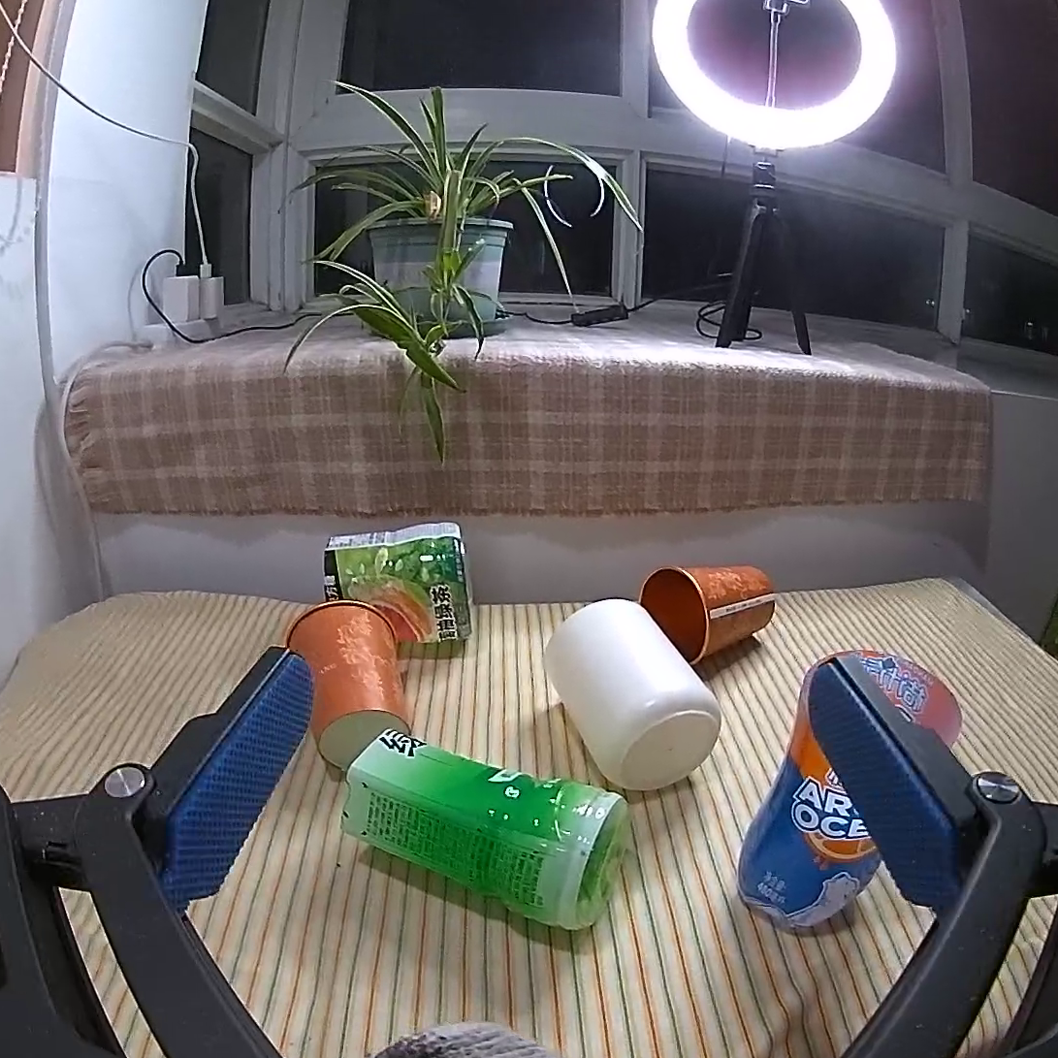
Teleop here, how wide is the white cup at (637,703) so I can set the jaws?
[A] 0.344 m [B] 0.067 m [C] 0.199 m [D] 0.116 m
B

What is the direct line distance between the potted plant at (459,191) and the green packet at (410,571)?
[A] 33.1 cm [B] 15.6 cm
A

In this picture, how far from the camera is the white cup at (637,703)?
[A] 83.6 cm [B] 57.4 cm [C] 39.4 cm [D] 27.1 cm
D

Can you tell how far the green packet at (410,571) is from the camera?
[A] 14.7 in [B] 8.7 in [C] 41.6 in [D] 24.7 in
A

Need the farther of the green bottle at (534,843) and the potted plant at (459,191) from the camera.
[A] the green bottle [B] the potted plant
B

